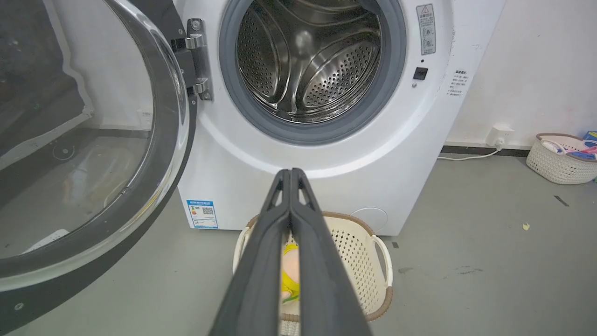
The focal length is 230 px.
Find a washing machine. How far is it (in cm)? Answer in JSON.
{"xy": [255, 66], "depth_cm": 75.2}
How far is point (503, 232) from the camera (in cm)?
72.7
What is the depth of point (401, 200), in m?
0.582
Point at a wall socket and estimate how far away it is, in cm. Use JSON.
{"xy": [500, 132], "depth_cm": 102.0}
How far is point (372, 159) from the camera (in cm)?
51.3
